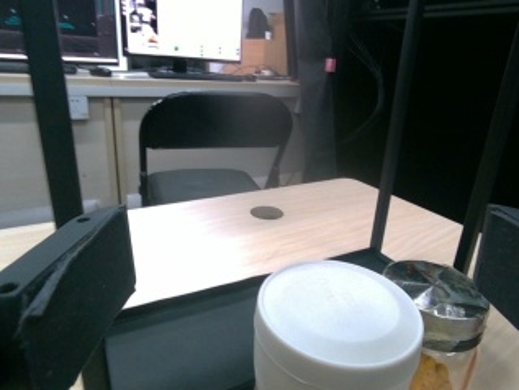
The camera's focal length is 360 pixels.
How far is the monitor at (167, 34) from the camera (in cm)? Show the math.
True span ≈ 60.3 cm
Opposite edges: (121, 34), (241, 34)
Span in pixels = 241 - 121 = 120 px
Depth = focal length * true span / span in pixels = 360 * 60.3 / 120 = 180.9 cm
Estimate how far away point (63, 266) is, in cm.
6.6
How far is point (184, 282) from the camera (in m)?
0.385
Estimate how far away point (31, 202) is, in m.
1.423
